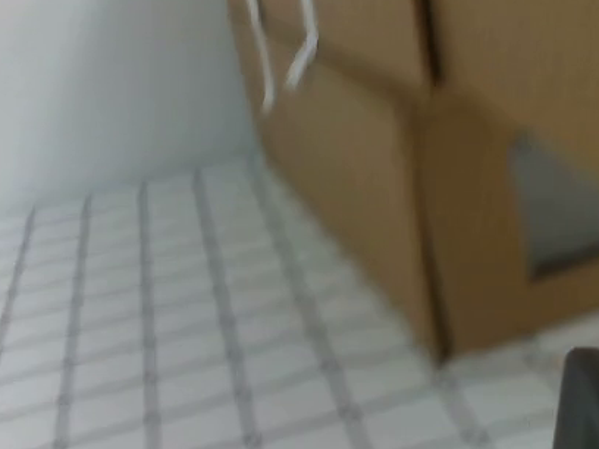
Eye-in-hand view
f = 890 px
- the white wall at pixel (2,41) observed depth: 29.0 in
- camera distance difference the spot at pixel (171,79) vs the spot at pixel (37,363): 9.6 in
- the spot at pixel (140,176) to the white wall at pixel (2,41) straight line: 6.5 in
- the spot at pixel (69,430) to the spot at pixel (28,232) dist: 12.0 in
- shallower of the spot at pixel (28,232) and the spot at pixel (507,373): the spot at pixel (507,373)
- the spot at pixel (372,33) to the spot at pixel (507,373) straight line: 7.2 in
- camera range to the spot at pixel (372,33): 17.5 in
